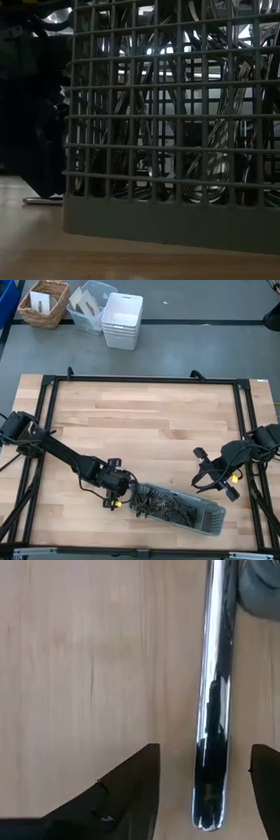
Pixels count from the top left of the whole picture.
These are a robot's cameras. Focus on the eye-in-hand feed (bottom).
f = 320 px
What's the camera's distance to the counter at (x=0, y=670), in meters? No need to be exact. 0.13 meters
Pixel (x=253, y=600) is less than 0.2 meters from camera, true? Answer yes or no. yes
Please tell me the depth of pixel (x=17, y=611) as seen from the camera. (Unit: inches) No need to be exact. 5 inches
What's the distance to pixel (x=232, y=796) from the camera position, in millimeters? 113 millimeters
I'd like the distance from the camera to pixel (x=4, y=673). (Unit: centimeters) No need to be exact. 13 centimeters
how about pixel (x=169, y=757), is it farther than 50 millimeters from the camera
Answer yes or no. yes
